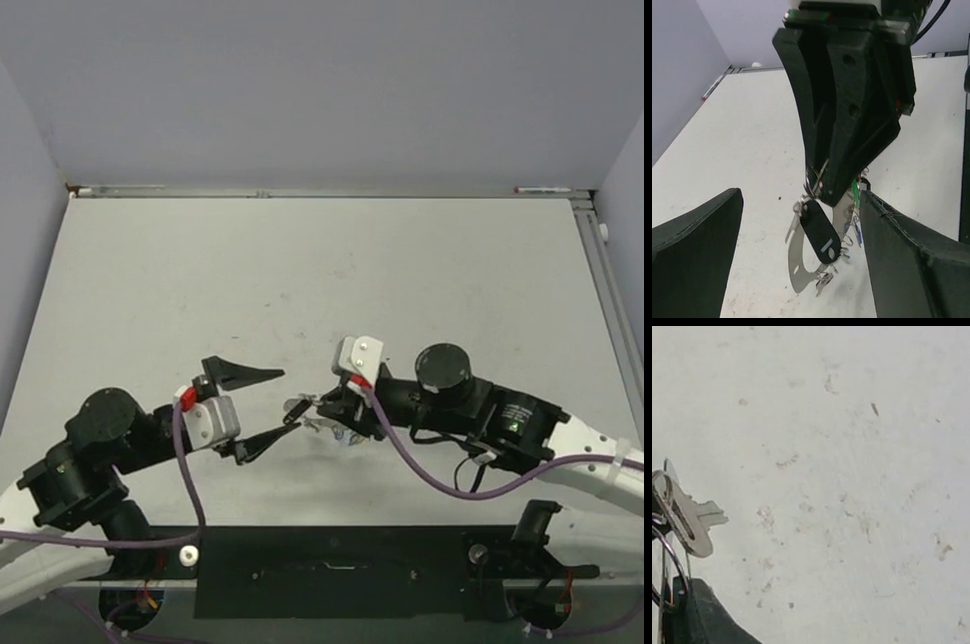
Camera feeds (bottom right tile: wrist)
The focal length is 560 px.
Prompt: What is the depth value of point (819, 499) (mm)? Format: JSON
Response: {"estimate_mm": 438}

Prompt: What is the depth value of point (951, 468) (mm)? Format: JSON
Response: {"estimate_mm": 488}

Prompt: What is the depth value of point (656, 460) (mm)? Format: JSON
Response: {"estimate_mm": 408}

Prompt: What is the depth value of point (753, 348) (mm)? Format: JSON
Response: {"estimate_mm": 481}

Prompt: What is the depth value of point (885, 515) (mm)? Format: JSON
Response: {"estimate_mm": 449}

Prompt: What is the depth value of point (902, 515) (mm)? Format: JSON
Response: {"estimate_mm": 453}

